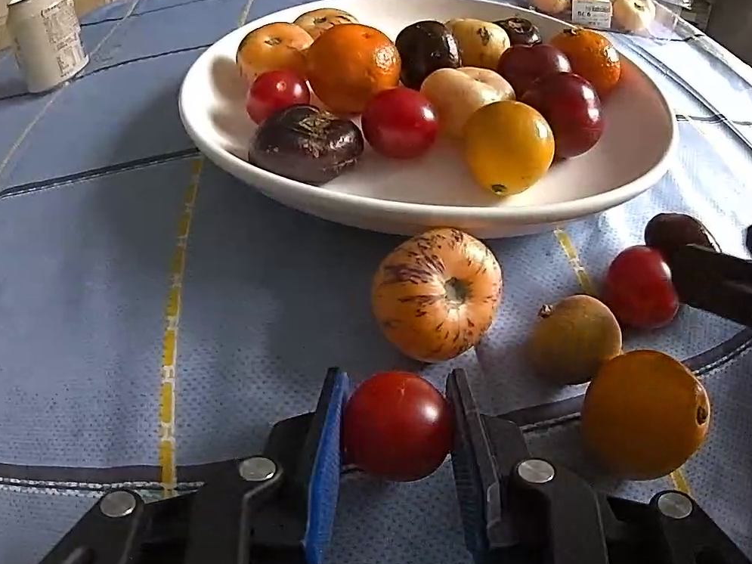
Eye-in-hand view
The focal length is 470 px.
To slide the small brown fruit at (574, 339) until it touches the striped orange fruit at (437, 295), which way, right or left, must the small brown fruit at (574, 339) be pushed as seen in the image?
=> left
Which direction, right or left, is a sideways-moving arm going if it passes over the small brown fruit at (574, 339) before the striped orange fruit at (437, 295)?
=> left
